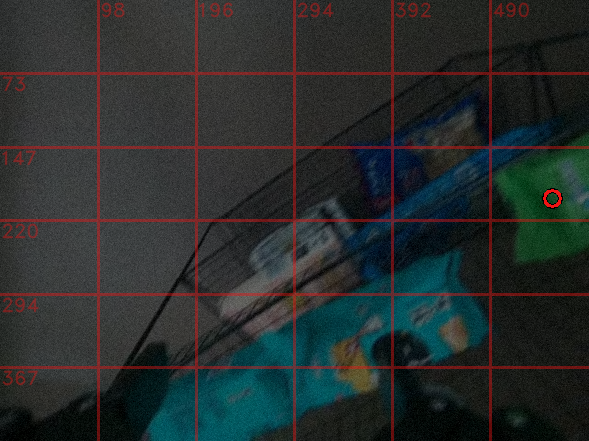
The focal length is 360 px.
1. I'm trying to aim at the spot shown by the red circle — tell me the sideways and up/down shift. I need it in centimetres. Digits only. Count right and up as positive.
(13.1, 6.4)
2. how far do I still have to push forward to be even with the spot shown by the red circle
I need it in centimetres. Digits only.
2.1
